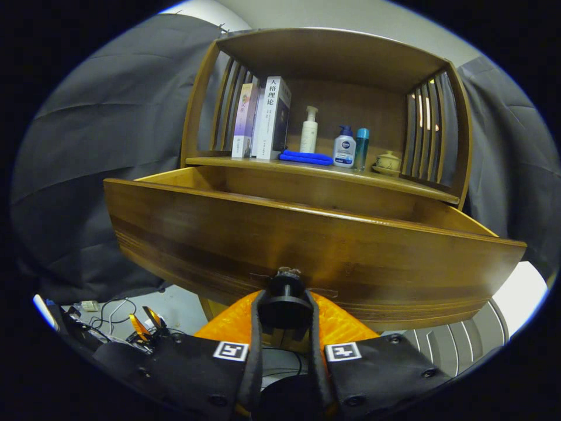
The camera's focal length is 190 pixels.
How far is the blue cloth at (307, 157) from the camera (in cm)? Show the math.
Actual size ~ 13.2 cm
Edge pixels: (280, 154), (332, 160)
Size in the image = sqrt((332 - 280)**2 + (160 - 154)**2) = 52 px
Depth = focal length * actual size / size in the image = 190 * 13.2 / 52 = 48.2 cm
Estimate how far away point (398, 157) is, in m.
0.54
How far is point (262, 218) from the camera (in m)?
0.13
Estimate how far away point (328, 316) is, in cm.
10.0
